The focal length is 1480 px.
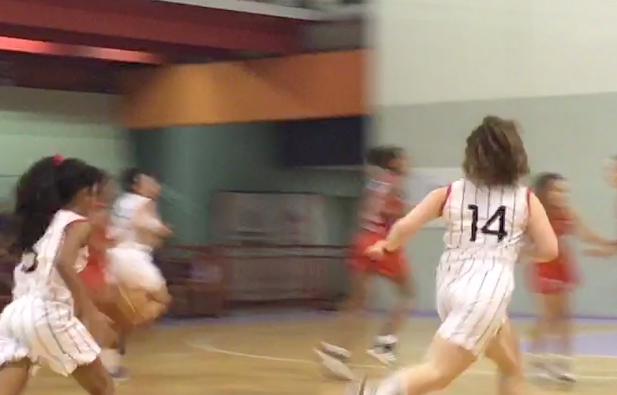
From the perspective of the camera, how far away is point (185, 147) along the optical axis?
2449cm

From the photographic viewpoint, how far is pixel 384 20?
21.2 metres

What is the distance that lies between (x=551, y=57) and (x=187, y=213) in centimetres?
720

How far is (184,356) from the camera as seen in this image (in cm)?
1431

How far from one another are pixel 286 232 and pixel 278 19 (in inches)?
186

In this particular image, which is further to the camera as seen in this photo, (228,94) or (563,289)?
(228,94)

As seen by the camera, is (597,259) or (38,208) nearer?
(38,208)

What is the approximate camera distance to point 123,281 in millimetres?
11882

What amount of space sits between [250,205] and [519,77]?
5.95m

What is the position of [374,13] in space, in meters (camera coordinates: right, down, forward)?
(0.95, -2.65, 21.30)

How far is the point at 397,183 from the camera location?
11.9 metres

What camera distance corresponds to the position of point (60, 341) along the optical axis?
6158mm

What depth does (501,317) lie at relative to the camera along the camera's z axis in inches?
262

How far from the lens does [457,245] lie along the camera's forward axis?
6754mm

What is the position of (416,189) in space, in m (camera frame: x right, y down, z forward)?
(1.52, -0.12, 20.92)

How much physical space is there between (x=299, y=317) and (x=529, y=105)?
4452 millimetres

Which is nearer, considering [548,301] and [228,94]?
[548,301]

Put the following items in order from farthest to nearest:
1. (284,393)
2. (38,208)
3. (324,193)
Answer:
(324,193)
(284,393)
(38,208)

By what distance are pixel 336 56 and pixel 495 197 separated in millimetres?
14900

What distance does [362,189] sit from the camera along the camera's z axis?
25363mm

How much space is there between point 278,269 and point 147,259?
1167 cm

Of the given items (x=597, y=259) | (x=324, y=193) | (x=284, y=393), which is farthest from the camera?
(x=324, y=193)

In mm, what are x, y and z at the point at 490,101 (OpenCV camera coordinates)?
(2506, -1329, 20438)
